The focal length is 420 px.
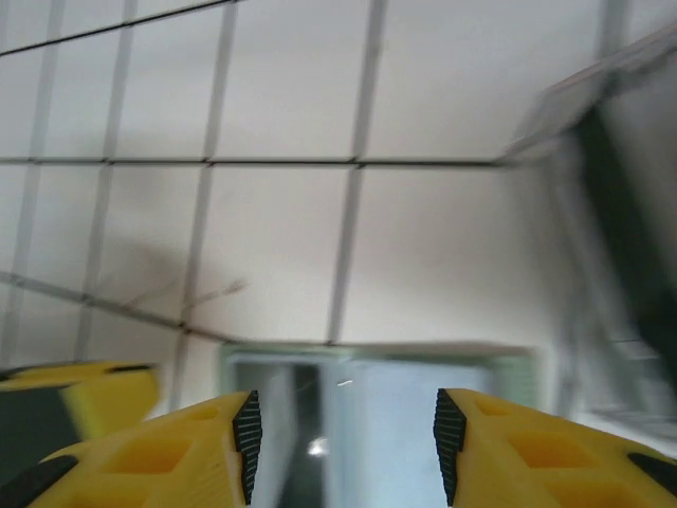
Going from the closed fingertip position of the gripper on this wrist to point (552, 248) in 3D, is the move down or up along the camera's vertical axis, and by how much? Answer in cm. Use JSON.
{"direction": "up", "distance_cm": 3.8}

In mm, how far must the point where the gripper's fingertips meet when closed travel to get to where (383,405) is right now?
98

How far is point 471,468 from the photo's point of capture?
0.072 m

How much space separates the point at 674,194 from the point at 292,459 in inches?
7.67

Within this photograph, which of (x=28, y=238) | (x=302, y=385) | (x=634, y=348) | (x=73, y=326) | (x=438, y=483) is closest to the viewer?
(x=634, y=348)

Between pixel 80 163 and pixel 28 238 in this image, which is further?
pixel 28 238

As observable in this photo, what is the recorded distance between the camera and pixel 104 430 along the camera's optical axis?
0.169 metres

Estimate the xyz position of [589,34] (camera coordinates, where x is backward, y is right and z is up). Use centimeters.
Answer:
(-15.9, 9.7, 8.6)

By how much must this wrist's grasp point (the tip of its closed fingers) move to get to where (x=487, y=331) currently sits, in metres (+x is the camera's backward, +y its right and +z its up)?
(-0.076, 0.058, 0.005)

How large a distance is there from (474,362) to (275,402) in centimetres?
10.3

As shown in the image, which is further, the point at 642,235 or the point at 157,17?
the point at 157,17

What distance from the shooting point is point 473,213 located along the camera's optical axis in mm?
175

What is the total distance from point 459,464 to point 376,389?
0.112 metres

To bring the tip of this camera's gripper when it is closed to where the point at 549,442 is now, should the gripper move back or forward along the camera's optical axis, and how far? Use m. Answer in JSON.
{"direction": "back", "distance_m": 0.024}

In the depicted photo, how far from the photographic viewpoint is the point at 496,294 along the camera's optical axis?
0.168 meters

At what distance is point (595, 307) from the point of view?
152 mm

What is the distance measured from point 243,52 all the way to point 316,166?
91 mm

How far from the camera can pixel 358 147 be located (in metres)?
0.203

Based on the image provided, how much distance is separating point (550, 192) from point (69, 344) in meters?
0.325

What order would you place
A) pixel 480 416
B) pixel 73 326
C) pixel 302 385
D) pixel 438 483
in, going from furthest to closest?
pixel 73 326 > pixel 302 385 > pixel 438 483 > pixel 480 416

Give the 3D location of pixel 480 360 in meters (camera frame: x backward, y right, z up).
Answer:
(-0.169, 0.058, -0.041)

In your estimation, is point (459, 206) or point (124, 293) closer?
point (459, 206)

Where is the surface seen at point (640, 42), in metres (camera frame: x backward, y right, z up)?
(-0.151, 0.110, 0.079)

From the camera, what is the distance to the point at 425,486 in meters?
0.173

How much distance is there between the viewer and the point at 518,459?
0.061 meters

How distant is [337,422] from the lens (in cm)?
19.4

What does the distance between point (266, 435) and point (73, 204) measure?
23.1 centimetres
